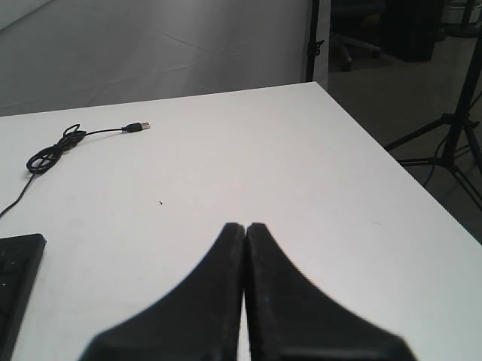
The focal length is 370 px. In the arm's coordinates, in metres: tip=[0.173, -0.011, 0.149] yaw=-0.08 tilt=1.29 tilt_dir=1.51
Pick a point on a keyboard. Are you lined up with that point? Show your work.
Keyboard: at (16, 286)
Spot straight below the gripper: below the picture
Gap right in the picture ≈ -0.184 m
Gap up in the picture ≈ 0.106 m
Picture right, in the arm's axes = (cos(yaw), sin(yaw)) = (cos(-0.08), sin(-0.08)) = (0.997, -0.080)
Picture up, in the arm's axes = (-sin(yaw), cos(yaw)) = (0.080, 0.997)
Move = gap right · picture right + gap up · picture up = -0.184 · (0.997, -0.080) + 0.106 · (0.080, 0.997) = (-0.175, 0.120) m
Target = tip + move = (0.173, -0.011) + (-0.175, 0.120) = (-0.002, 0.109) m
Length of the move = √((-0.175)² + 0.120²) = 0.212 m
Lined up (within 0.02 m)? 0.212 ≥ 0.02, so no
